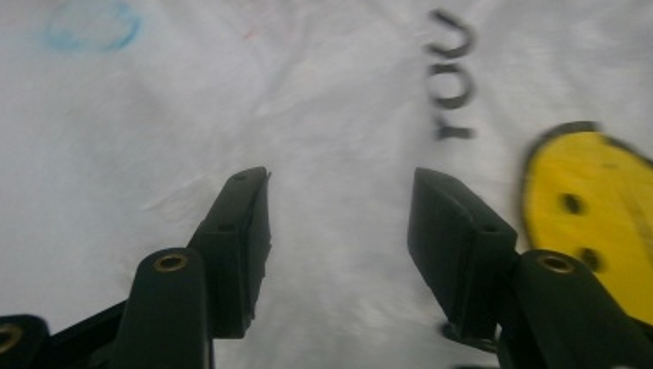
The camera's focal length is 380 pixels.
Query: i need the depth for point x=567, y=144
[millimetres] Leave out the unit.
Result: 215
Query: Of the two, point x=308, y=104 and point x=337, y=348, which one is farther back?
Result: point x=308, y=104
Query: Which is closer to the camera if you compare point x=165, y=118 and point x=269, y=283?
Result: point x=269, y=283
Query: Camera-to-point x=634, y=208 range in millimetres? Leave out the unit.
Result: 201
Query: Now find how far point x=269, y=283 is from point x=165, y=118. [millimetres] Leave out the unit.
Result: 97
